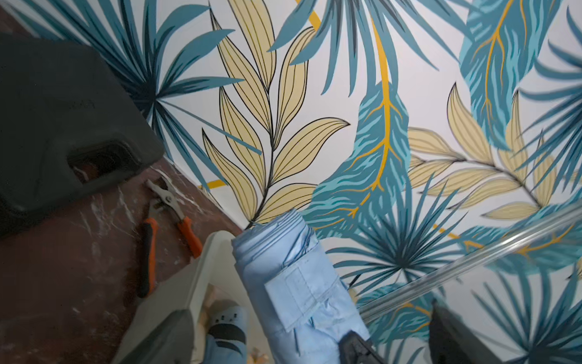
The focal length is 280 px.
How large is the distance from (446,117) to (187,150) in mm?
581

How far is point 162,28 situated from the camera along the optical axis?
46.8 centimetres

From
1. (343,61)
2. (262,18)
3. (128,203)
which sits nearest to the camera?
(128,203)

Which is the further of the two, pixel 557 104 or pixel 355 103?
pixel 557 104

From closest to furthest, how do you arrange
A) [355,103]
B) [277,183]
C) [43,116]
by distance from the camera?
[43,116] → [355,103] → [277,183]

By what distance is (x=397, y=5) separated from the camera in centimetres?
47.9

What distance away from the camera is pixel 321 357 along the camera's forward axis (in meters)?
0.180

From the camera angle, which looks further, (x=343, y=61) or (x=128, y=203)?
(x=343, y=61)

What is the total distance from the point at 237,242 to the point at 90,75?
35.8 centimetres

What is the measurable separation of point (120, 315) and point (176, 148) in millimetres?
318

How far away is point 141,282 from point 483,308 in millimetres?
894

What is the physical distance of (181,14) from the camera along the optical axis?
18.08 inches

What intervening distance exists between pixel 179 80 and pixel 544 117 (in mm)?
838

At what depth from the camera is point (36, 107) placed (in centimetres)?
31.0

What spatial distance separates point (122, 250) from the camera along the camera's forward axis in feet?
1.317

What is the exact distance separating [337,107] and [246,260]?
458mm

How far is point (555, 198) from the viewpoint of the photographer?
0.795 metres

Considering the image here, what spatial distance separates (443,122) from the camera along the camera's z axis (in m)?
0.626

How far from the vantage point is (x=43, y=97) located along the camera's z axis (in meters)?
0.322

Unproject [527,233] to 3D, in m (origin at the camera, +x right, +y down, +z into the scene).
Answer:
(0.735, 0.147, 0.836)

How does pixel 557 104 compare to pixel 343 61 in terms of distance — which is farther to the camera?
pixel 557 104

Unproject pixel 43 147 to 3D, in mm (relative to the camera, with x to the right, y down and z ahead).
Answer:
(-250, -34, 300)

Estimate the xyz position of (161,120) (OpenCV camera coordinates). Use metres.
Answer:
(-0.251, -0.114, 0.558)
